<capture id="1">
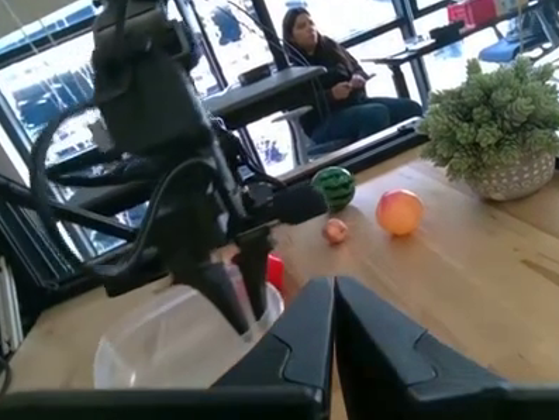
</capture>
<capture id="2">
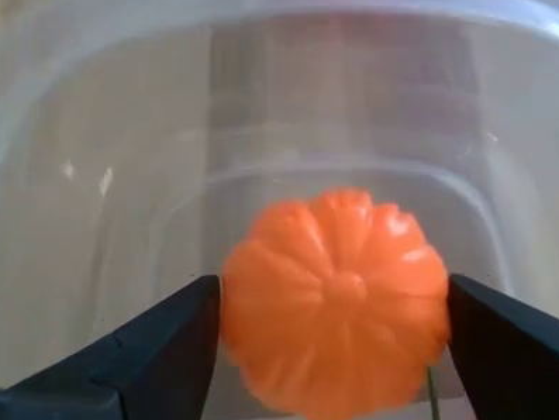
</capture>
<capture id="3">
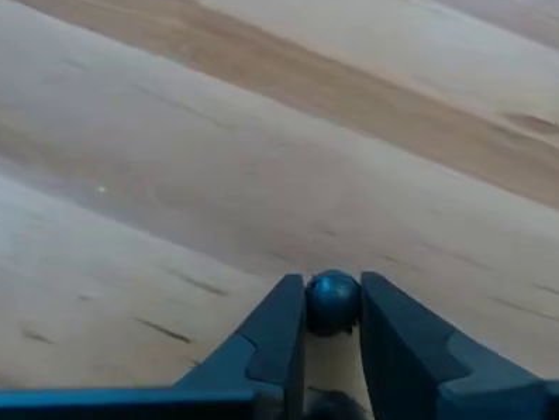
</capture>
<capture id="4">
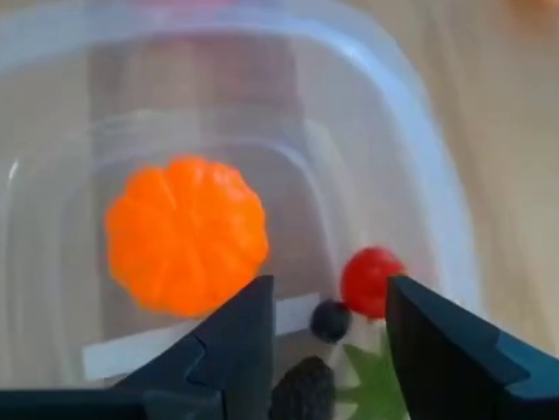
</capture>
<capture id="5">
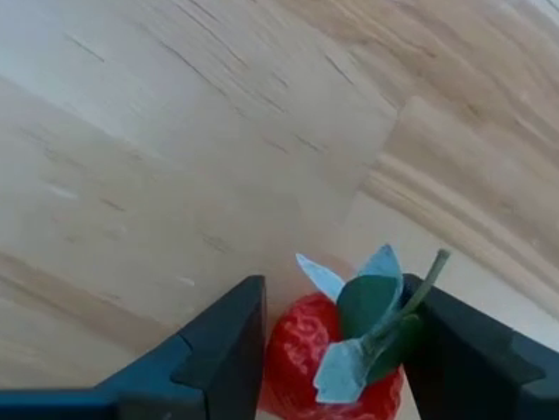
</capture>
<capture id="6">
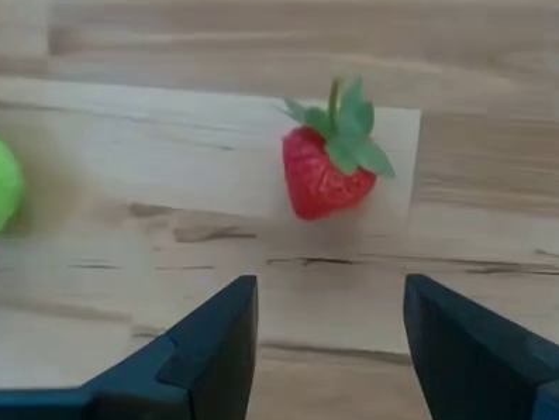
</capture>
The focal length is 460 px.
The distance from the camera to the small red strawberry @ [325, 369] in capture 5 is 0.09 m.
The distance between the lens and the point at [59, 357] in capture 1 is 0.57 m.
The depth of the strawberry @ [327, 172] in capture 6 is 0.14 m.
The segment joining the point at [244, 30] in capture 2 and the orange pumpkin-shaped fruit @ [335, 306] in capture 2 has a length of 0.10 m.
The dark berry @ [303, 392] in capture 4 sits 0.16 m from the camera.
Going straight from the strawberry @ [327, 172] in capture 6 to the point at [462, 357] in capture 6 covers 0.08 m.
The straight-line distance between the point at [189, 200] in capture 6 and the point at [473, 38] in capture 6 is 0.12 m.
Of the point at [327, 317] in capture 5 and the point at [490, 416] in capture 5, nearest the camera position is the point at [490, 416] in capture 5.
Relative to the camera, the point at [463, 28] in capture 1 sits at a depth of 2.78 m.
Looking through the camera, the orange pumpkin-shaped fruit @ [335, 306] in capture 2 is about 0.09 m away.
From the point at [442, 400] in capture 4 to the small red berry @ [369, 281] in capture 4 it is 0.09 m.
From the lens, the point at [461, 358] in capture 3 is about 0.06 m away.
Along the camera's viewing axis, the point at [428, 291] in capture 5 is 0.09 m out.
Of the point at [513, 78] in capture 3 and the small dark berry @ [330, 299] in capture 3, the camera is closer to the small dark berry @ [330, 299] in capture 3.
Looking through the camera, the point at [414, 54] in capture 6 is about 0.16 m away.
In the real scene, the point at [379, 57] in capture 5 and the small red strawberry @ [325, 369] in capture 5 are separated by 0.07 m, point to point.
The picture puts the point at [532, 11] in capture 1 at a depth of 2.94 m.
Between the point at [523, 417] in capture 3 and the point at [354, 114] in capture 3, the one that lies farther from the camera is the point at [354, 114] in capture 3.
